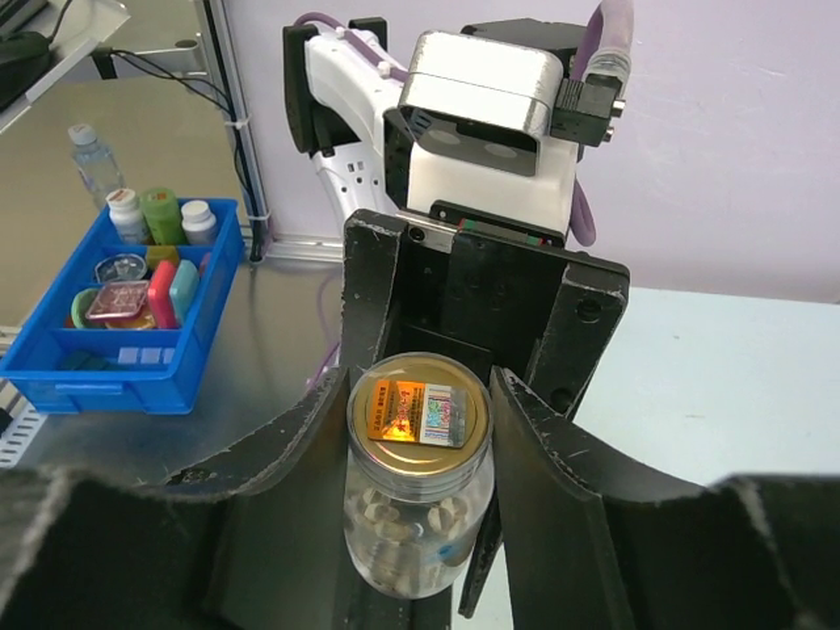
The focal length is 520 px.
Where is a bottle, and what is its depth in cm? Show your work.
Position in the image: (95, 160)
Edges: (79, 171), (113, 156)
Size in pixels = sqrt((113 - 79)^2 + (171 - 156)^2) = 37 px
Actual size: about 5.3 cm
Distance from the camera = focal length * actual size / size in pixels = 520 * 5.3 / 37 = 74.5 cm
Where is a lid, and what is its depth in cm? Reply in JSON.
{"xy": [412, 471], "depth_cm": 12.9}
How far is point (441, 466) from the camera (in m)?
0.130
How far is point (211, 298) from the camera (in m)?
0.694
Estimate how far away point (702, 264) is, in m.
0.864
